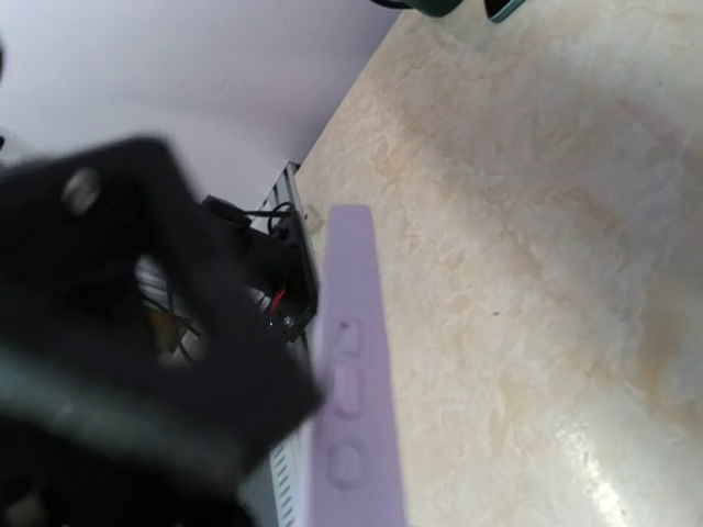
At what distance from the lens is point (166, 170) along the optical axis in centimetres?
9.8

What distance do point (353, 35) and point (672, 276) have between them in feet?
1.85

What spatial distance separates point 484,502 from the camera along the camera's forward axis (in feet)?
0.97

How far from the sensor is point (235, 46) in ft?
2.24

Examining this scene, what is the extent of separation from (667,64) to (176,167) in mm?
308

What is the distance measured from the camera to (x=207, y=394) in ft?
0.19

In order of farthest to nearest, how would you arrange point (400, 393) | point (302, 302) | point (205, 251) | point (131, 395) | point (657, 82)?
point (302, 302)
point (400, 393)
point (657, 82)
point (205, 251)
point (131, 395)

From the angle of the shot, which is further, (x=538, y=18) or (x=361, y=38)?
(x=361, y=38)

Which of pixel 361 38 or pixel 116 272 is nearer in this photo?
pixel 116 272

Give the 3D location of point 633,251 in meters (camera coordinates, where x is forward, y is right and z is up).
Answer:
(0.274, 0.150, 0.006)

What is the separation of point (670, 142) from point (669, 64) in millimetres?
55

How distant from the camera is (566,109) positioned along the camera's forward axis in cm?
35.4

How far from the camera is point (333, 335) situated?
0.09 meters

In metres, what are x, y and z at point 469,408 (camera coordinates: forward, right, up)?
(0.334, 0.076, -0.089)

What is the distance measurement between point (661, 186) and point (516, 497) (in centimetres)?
18.3

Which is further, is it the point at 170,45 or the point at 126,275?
the point at 170,45

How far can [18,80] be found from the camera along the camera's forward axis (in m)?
0.65

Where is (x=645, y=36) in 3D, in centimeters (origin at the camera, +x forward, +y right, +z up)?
(31.2, 18.8, 14.3)

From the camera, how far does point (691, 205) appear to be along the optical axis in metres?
0.25

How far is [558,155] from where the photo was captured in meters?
0.35

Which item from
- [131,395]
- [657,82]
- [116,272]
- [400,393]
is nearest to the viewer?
[131,395]

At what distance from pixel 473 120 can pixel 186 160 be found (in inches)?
19.05

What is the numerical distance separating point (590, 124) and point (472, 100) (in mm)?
142
